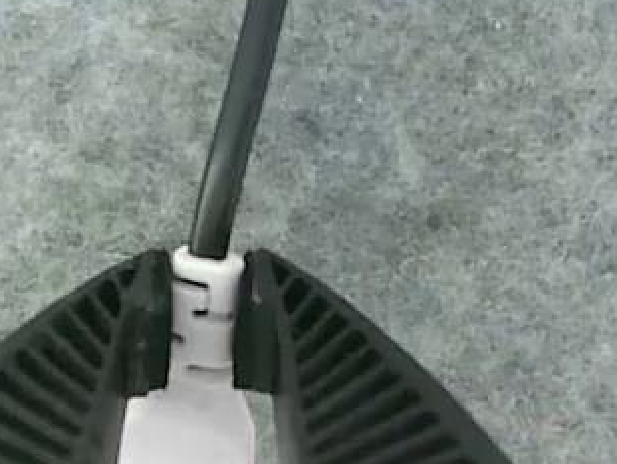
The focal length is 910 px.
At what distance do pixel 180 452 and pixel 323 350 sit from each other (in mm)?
33

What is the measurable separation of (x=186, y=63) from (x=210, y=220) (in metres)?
0.052

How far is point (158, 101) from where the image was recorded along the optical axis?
17.0cm

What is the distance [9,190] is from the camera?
0.549 ft

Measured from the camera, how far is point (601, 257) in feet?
0.591

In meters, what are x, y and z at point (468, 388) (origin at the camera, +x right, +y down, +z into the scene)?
(0.030, 0.029, 0.177)

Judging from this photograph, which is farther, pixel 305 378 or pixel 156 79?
pixel 156 79

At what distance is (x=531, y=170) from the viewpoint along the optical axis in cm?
17.9

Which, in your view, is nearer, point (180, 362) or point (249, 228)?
point (180, 362)

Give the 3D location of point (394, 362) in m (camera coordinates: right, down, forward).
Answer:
(0.010, 0.015, 0.108)

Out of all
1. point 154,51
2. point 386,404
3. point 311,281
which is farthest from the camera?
point 154,51

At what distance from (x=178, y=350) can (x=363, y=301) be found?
53mm

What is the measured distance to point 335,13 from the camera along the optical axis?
174 mm

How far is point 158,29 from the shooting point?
0.170 metres

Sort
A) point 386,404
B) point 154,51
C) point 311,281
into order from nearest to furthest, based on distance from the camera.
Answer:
1. point 386,404
2. point 311,281
3. point 154,51

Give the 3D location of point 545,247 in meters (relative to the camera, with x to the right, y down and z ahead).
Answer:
(0.046, 0.003, 0.179)

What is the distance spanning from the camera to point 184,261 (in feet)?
0.426

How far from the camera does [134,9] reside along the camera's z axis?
0.170 metres

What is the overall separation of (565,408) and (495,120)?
5.6cm

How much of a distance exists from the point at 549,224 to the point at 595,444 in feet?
0.137

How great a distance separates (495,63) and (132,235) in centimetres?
7.8

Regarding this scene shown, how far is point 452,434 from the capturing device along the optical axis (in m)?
0.097

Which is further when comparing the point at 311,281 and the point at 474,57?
the point at 474,57
